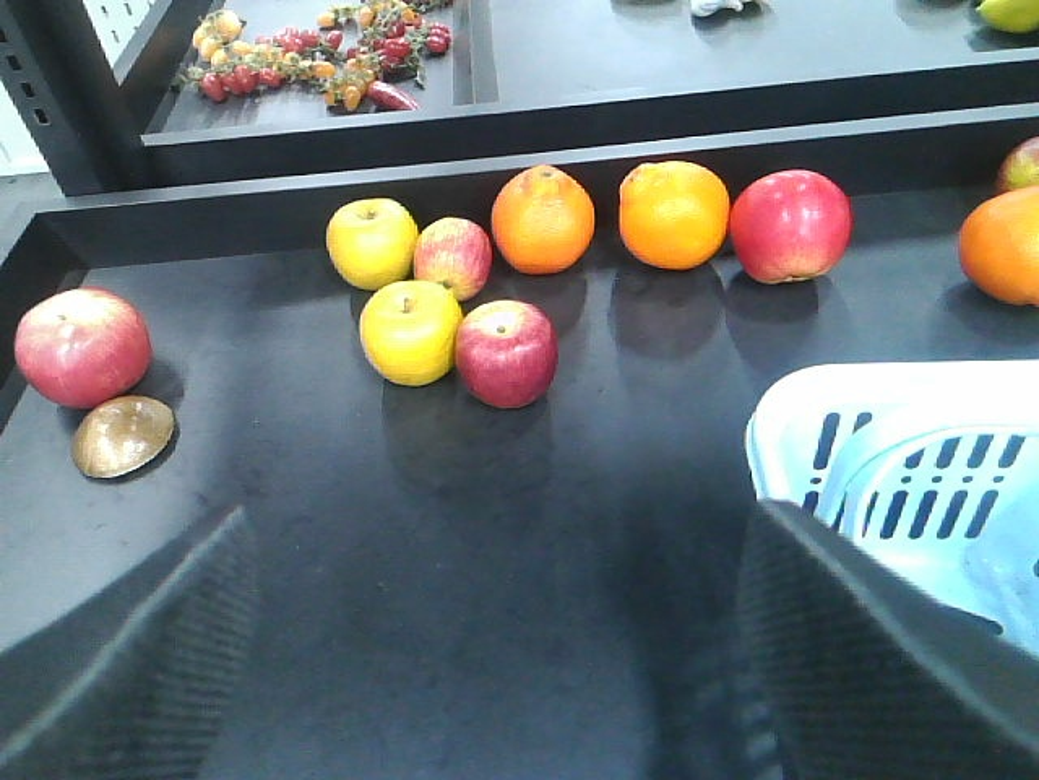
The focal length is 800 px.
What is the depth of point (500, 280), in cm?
72.7
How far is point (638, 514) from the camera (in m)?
0.536
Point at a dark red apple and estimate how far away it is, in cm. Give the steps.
Pixel: (81, 342)
Endpoints: (58, 294), (107, 399)
Size in pixels = sqrt((107 - 58)^2 + (399 - 294)^2) = 116 px
True size: about 8.7 cm
Distance = focal length * true size / size in pixels = 800 * 8.7 / 116 = 60.0 cm
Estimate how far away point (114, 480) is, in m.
0.591
